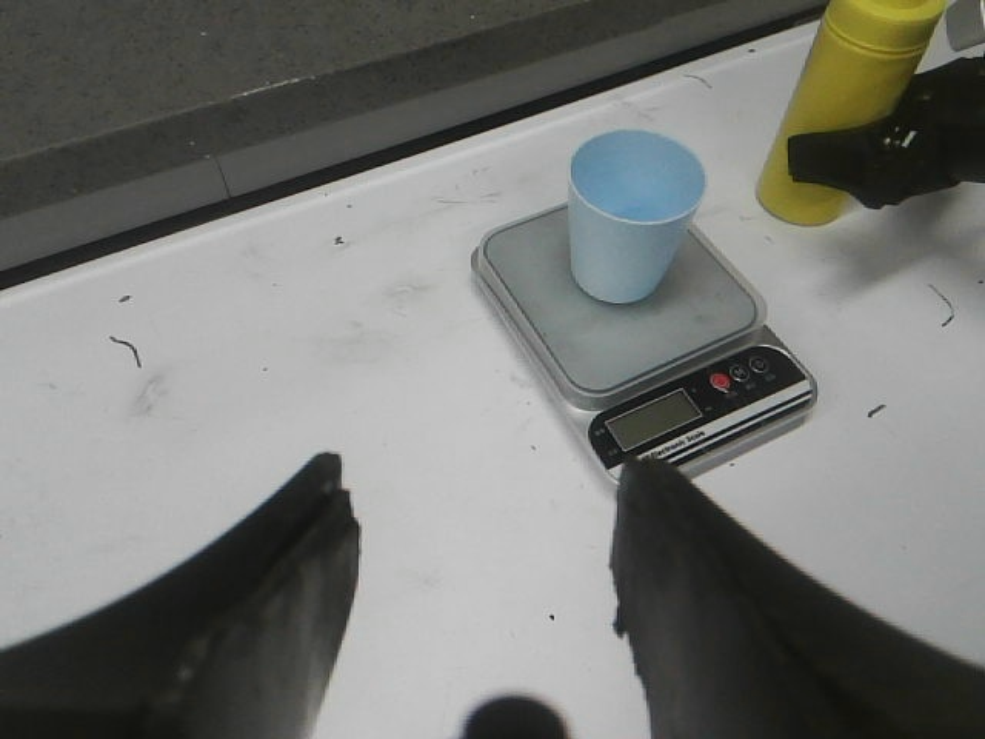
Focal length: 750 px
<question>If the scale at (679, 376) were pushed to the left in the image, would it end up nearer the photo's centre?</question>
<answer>yes</answer>
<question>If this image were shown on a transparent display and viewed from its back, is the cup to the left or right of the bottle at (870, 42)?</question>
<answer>right</answer>
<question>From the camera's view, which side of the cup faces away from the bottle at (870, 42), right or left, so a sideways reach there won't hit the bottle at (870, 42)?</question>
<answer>left</answer>
